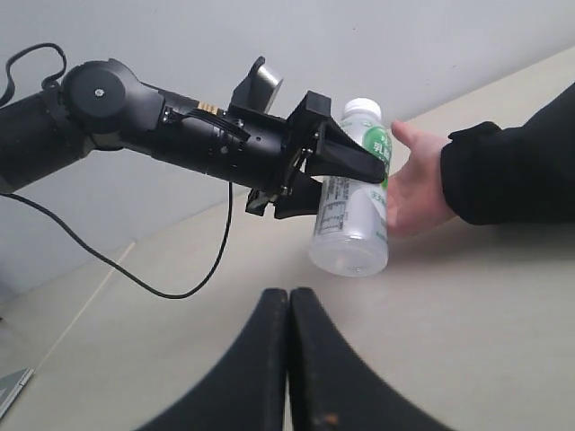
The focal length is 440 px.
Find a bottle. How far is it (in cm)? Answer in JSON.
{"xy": [352, 216], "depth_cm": 34.8}
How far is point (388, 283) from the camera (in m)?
0.45
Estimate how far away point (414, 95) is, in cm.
67.9
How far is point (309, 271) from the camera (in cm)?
55.2
